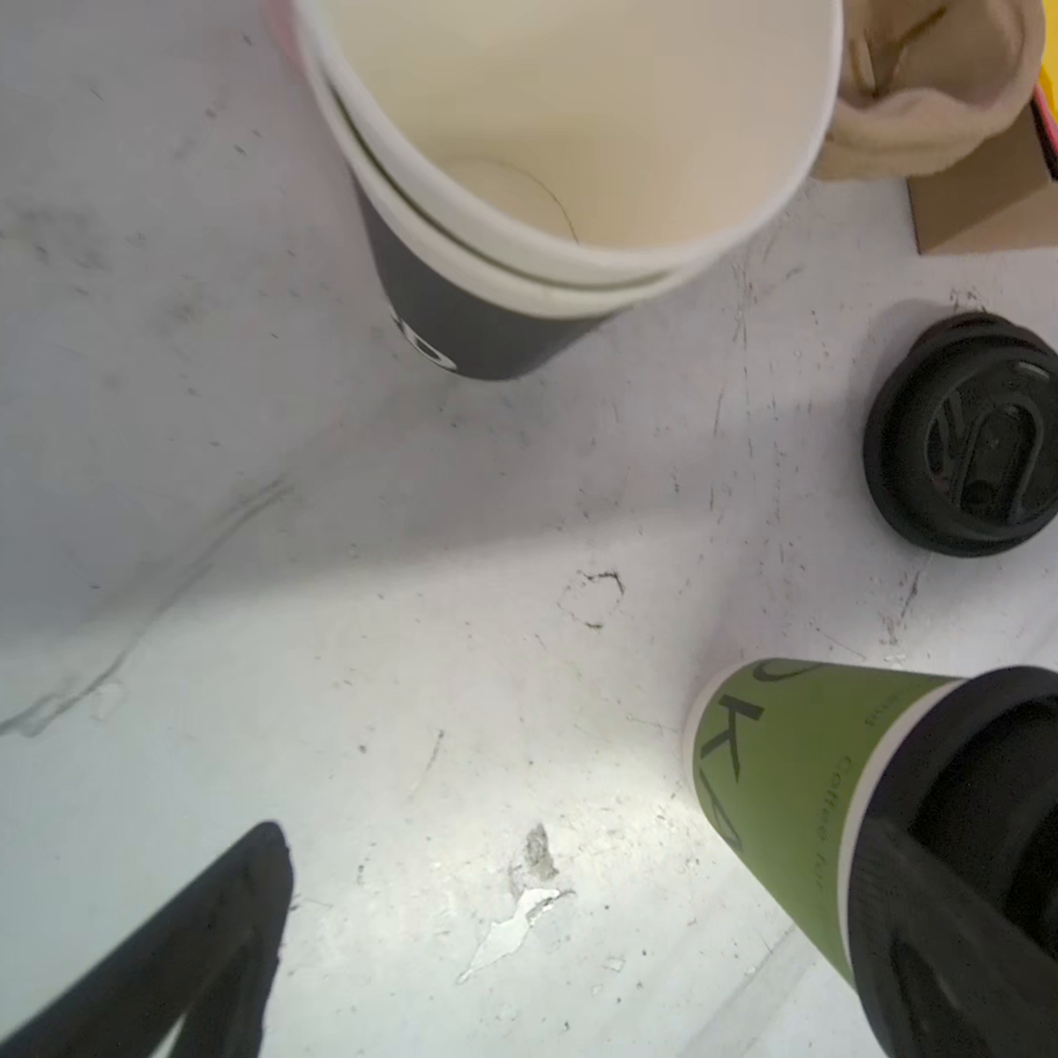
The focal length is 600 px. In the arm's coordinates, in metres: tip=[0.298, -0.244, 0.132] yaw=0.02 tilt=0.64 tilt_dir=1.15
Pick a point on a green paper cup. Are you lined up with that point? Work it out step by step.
Green paper cup: pixel (793, 729)
Spot straight below the gripper: (482, 713)
Gap right in the picture ≈ 0.076 m
Gap up in the picture ≈ 0.003 m
Picture right, in the arm's axes = (cos(yaw), sin(yaw)) = (cos(0.02), sin(0.02)) = (1.000, 0.020)
Picture up, in the arm's axes = (-sin(yaw), cos(yaw)) = (-0.020, 1.000)
Move = gap right × picture right + gap up × picture up = 0.076 × (1.000, 0.020) + 0.003 × (-0.020, 1.000) = (0.076, 0.005) m
New position = tip + move = (0.298, -0.244) + (0.076, 0.005) = (0.374, -0.239) m
Length of the move = √(0.076² + 0.005²) = 0.076 m
Lined up (within 0.02 m)? 0.076 ≥ 0.02, so no
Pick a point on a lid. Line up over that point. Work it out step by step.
Lid: pixel (976, 446)
Spot straight below the gripper: (482, 713)
Gap right in the picture ≈ 0.191 m
Gap up in the picture ≈ 0.092 m
Picture right, in the arm's axes = (cos(yaw), sin(yaw)) = (cos(0.02), sin(0.02)) = (1.000, 0.020)
Picture up, in the arm's axes = (-sin(yaw), cos(yaw)) = (-0.020, 1.000)
Move = gap right × picture right + gap up × picture up = 0.191 × (1.000, 0.020) + 0.092 × (-0.020, 1.000) = (0.189, 0.096) m
New position = tip + move = (0.298, -0.244) + (0.189, 0.096) = (0.487, -0.148) m
Length of the move = √(0.189² + 0.096²) = 0.212 m
Lined up before the move (within 0.02 m)? 0.212 ≥ 0.02, so no
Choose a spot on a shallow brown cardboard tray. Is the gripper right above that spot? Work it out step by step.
Shallow brown cardboard tray: pixel (994, 204)
Spot straight below the gripper: (482, 713)
Gap right in the picture ≈ 0.193 m
Gap up in the picture ≈ 0.180 m
Picture right, in the arm's axes = (cos(yaw), sin(yaw)) = (cos(0.02), sin(0.02)) = (1.000, 0.020)
Picture up, in the arm's axes = (-sin(yaw), cos(yaw)) = (-0.020, 1.000)
Move = gap right × picture right + gap up × picture up = 0.193 × (1.000, 0.020) + 0.180 × (-0.020, 1.000) = (0.189, 0.184) m
New position = tip + move = (0.298, -0.244) + (0.189, 0.184) = (0.487, -0.060) m
Length of the move = √(0.189² + 0.184²) = 0.264 m
Lined up (within 0.02 m)? 0.264 ≥ 0.02, so no
